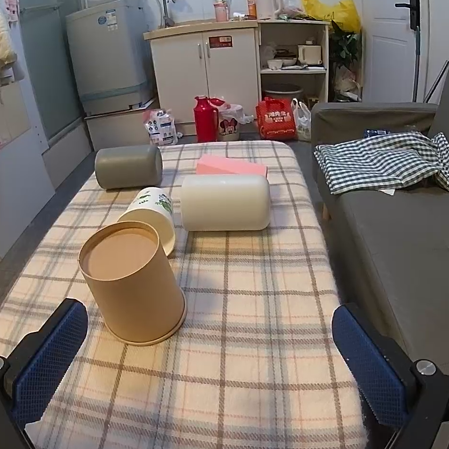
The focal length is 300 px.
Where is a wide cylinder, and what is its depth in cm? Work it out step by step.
Position in the image: (215, 201)
Endpoints: (180, 203), (270, 203)
Apparent span = 270 - 180 = 90 px
Actual span ≈ 10.2 cm
Distance from the camera = focal length × actual span / apparent span = 300 × 10.2 / 90 = 34.0 cm
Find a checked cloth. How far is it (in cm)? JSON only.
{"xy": [241, 409], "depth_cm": 19.6}
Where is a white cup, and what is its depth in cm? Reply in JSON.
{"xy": [151, 208], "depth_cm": 31.4}
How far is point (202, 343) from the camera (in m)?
0.250
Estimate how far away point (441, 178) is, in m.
0.718
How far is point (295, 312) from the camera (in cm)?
26.6
